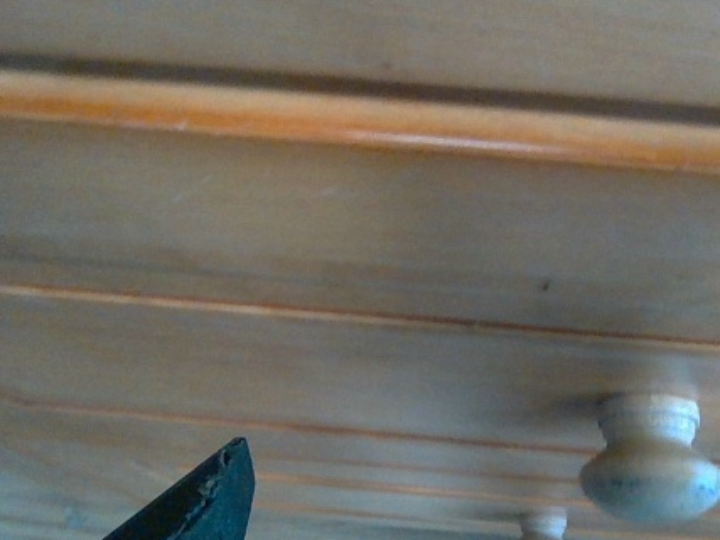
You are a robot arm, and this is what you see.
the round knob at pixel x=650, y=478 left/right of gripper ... right
